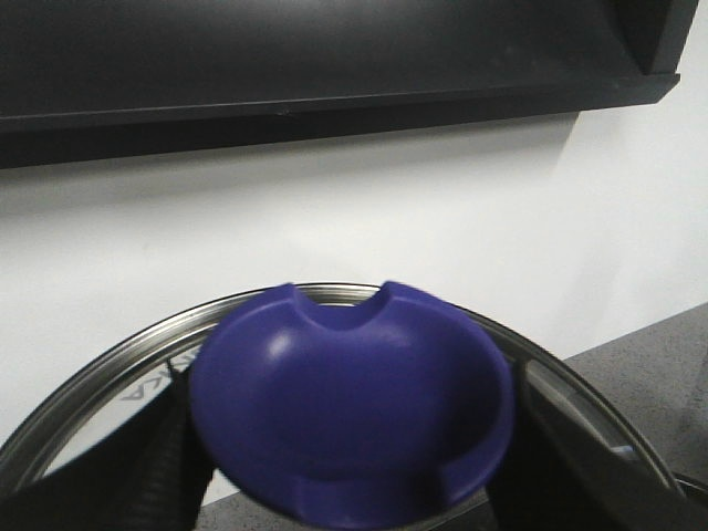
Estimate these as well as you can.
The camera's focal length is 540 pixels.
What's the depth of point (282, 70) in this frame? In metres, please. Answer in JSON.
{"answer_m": 0.275}

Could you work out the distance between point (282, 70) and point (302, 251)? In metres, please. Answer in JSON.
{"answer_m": 0.144}

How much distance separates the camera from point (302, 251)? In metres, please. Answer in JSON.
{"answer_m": 0.385}

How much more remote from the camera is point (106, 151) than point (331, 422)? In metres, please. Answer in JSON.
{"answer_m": 0.127}

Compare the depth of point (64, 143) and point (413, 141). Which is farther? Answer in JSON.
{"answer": "point (413, 141)"}

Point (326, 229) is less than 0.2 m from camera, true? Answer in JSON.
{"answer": false}

